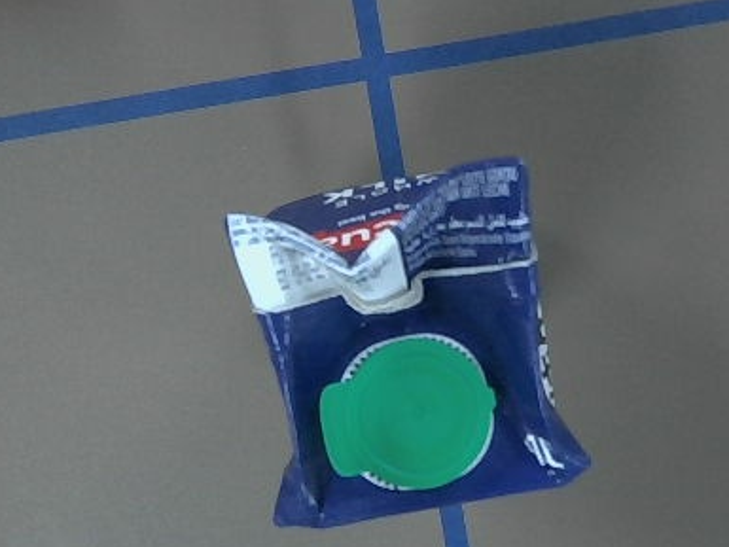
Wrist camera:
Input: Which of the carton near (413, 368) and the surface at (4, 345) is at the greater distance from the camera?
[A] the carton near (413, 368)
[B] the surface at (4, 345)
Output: B
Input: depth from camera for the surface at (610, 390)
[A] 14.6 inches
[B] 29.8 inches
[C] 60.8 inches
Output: A
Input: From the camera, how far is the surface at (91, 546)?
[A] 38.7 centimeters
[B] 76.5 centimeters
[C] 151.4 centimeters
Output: A
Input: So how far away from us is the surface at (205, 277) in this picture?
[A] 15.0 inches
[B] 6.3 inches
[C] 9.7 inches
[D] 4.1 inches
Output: A
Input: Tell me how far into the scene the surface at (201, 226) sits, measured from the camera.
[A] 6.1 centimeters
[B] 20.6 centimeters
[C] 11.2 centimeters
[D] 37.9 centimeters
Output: D
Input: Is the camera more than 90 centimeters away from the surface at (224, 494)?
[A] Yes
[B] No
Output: B
